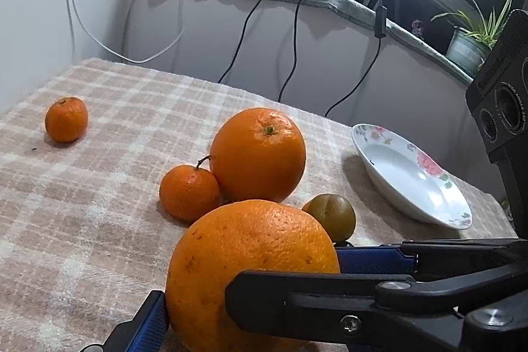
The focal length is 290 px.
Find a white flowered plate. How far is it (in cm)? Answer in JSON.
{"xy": [413, 183], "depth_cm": 32.7}
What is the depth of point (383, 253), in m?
0.131
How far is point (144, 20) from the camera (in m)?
0.417
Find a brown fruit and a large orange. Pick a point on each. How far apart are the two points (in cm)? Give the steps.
Brown fruit: at (333, 210), depth ≈ 17.4 cm
Large orange: at (258, 151), depth ≈ 15.9 cm
Offset across the image ≈ 5.7 cm
Depth offset = 17.4 - 15.9 = 1.5 cm
Total distance = √(offset across the image² + depth offset²) = √(5.7² + 1.5²) = 5.9 cm
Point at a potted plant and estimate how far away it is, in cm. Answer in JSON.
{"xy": [468, 46], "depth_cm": 46.7}
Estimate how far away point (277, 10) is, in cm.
41.9
